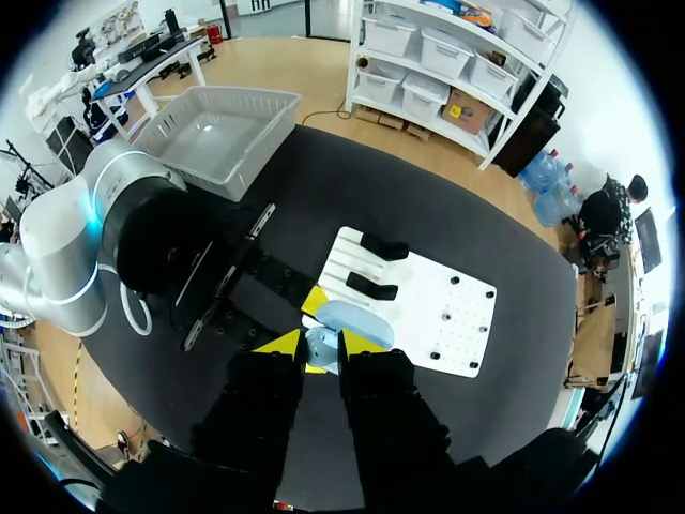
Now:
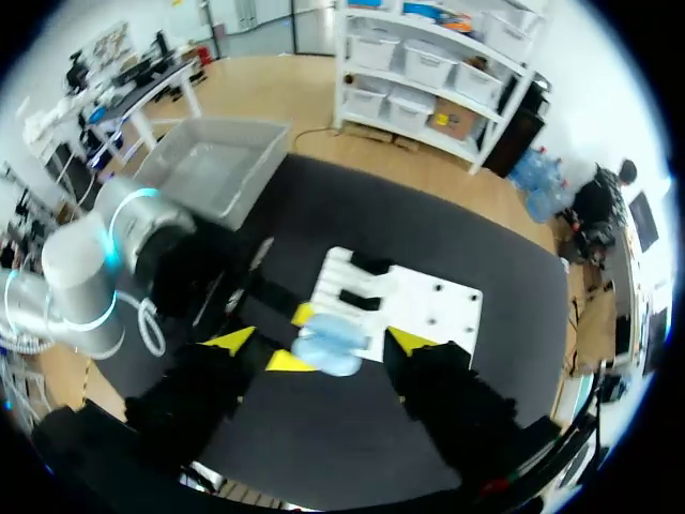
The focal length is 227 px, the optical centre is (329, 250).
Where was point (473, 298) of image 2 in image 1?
[489, 294]
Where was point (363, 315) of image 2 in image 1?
[373, 304]
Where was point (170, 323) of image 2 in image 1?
[153, 301]
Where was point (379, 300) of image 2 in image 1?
[396, 288]
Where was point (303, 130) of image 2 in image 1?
[313, 111]
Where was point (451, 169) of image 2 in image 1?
[461, 162]
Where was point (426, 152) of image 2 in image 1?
[437, 143]
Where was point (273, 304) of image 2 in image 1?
[273, 286]
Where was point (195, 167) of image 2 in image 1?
[197, 137]
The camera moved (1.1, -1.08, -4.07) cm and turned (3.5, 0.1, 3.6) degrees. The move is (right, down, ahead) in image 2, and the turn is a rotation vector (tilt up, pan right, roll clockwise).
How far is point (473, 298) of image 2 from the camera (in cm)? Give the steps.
In image 1: (489, 294)
Lens distortion: too large to triangulate
Depth ≈ 34.5 cm
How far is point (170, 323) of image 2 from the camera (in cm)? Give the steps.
In image 1: (153, 301)
Lens distortion: too large to triangulate
Depth ≈ 32.2 cm
